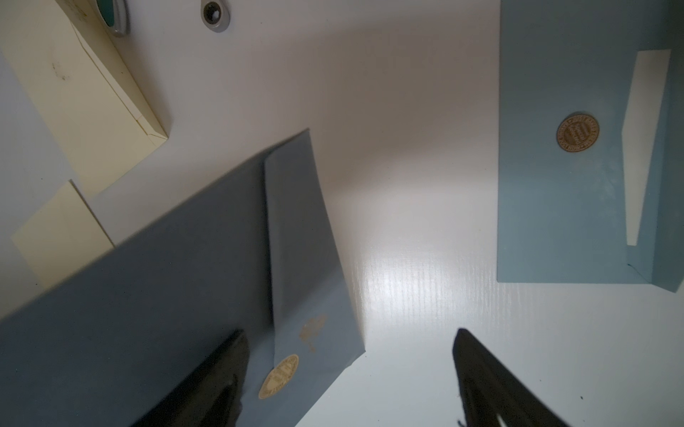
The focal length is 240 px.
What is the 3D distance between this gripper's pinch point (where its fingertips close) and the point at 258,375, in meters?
0.06

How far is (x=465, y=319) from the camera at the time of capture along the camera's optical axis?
0.710 ft

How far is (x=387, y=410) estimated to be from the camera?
237 mm

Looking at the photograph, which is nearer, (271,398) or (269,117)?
(271,398)

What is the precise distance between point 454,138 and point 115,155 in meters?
0.33

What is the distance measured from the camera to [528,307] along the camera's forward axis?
0.682 feet

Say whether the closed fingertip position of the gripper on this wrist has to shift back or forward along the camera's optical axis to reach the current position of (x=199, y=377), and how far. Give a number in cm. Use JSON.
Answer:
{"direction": "back", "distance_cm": 2.3}

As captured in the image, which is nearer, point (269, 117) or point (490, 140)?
point (490, 140)

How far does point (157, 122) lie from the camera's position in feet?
0.77

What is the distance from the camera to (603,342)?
0.20m

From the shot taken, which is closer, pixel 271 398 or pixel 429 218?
pixel 271 398

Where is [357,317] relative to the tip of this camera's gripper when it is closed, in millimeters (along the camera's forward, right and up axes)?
(136, 9, -47)

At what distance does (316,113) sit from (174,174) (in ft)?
0.51

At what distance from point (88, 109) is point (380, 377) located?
0.39 m

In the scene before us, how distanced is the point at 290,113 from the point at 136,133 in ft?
0.53

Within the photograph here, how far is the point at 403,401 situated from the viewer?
0.767ft

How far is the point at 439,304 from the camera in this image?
0.22 m

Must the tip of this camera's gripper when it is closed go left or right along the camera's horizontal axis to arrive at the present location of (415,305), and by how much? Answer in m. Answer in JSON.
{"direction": "right", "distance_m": 0.062}

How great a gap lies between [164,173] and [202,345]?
21.8 cm

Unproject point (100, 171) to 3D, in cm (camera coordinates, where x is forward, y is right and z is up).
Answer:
(24.9, -25.8, 3.7)

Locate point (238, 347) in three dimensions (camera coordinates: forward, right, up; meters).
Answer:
(0.091, -0.042, -0.049)

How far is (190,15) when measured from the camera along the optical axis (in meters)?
0.22

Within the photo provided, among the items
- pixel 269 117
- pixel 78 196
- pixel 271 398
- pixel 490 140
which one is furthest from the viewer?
pixel 78 196

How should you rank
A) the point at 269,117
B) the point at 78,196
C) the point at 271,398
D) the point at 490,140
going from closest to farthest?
the point at 271,398 < the point at 490,140 < the point at 269,117 < the point at 78,196

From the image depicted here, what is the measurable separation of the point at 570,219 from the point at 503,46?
0.459 ft

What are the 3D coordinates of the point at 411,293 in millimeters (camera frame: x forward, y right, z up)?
(220, 59, -72)

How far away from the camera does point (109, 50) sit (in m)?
0.22
